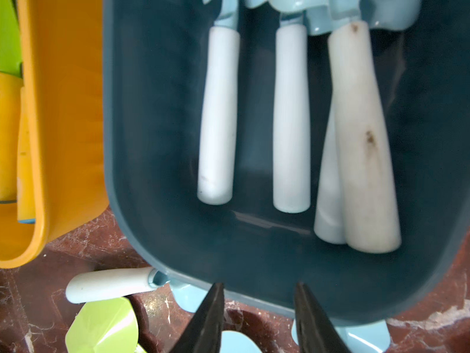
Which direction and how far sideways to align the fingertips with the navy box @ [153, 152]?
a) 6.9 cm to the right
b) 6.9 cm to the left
b
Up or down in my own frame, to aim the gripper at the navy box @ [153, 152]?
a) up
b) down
a
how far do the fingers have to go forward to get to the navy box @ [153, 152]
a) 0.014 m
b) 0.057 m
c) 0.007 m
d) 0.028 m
b
